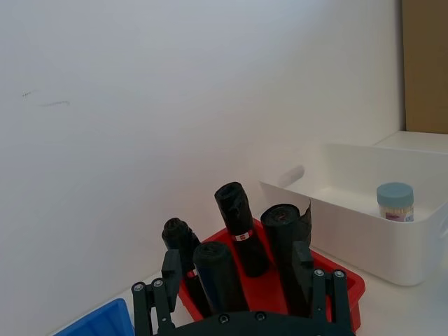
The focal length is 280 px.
The camera sees the black roll at x=231, y=197 at a depth of 39.2 centimeters.
The estimated width of the black roll at x=231, y=197 is 3.7 centimeters.
